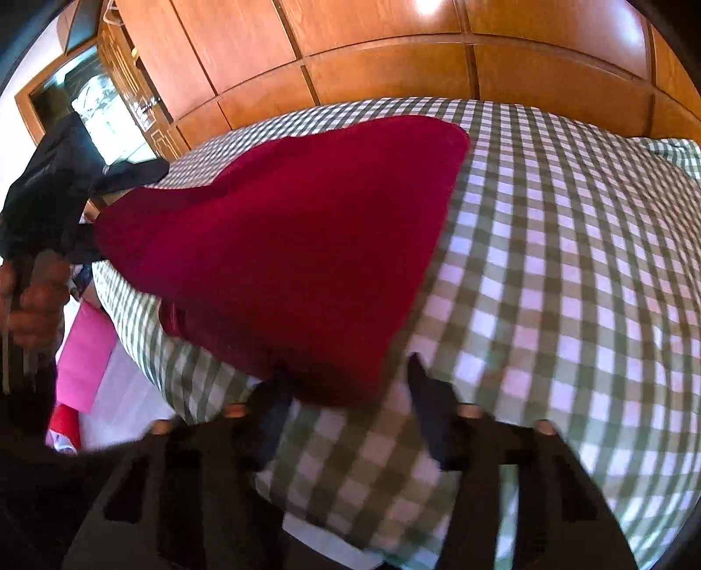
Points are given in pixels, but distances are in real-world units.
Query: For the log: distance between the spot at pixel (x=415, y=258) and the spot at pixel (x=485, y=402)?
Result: 3.3 inches
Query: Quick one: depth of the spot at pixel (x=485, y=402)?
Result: 3.9 inches
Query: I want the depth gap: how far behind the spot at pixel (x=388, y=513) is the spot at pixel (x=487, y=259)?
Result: 2.3 inches
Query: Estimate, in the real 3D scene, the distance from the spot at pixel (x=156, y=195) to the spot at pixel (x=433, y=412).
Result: 6.3 inches
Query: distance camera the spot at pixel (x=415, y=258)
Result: 5.7 inches
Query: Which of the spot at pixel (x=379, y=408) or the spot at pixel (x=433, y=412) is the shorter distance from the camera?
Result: The spot at pixel (x=433, y=412)
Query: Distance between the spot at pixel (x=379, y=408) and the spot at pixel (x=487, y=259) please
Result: 4.0 inches
